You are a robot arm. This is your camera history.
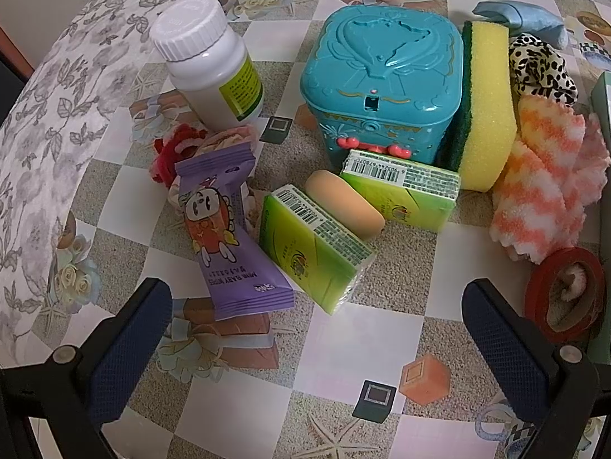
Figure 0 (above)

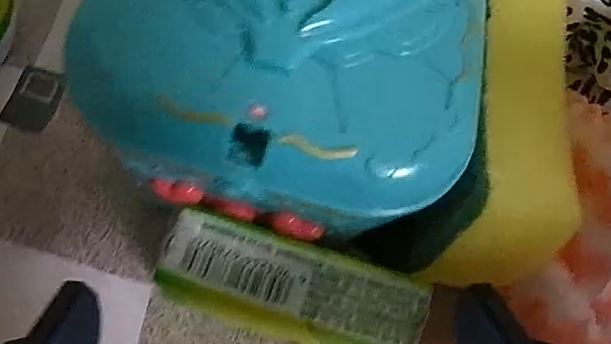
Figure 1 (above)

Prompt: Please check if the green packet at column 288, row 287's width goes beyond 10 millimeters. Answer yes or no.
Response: Yes

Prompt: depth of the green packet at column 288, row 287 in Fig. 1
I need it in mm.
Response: Roughly 114 millimeters from the viewpoint.

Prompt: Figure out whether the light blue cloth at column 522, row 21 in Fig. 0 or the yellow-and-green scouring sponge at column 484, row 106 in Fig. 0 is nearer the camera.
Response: The yellow-and-green scouring sponge, it seems.

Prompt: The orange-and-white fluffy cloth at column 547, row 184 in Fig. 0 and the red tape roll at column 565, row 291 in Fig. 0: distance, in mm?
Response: My estimate is 71 millimeters.

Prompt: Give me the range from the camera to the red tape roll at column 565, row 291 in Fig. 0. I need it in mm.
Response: Roughly 158 millimeters from the viewpoint.

